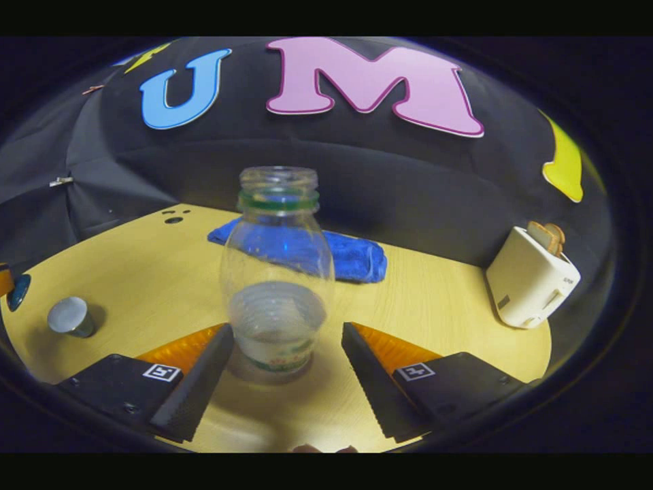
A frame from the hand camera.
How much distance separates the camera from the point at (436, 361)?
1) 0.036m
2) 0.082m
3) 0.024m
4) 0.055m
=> 2
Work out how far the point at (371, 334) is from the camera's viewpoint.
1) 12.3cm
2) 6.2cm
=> 1
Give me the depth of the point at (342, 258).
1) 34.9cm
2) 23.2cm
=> 1
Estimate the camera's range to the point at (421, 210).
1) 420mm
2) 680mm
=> 1
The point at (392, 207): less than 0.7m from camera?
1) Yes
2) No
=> 1
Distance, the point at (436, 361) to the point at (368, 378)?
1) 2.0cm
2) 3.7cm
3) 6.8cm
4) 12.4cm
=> 2
